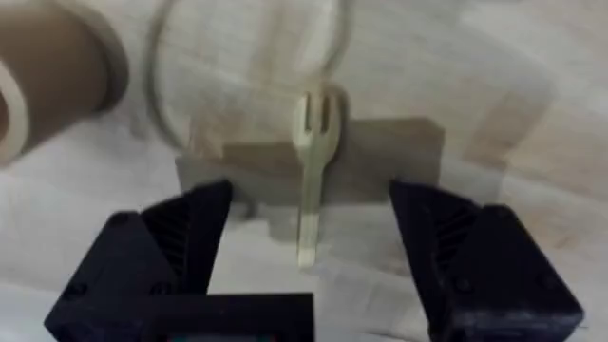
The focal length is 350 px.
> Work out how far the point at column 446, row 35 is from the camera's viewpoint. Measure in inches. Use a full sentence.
In this image, the depth of the point at column 446, row 35 is roughly 6.6 inches.
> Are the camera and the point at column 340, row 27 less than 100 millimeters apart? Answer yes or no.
no
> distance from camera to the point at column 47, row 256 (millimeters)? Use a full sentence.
Along the camera's viewing axis, the point at column 47, row 256 is 231 millimeters out.
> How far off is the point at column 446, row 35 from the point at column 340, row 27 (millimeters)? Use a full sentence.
A straight line from the point at column 340, row 27 to the point at column 446, row 35 would be 52 millimeters long.
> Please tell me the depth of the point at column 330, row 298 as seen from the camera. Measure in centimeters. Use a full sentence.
The point at column 330, row 298 is at a depth of 24.9 centimeters.
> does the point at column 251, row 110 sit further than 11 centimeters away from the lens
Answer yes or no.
yes
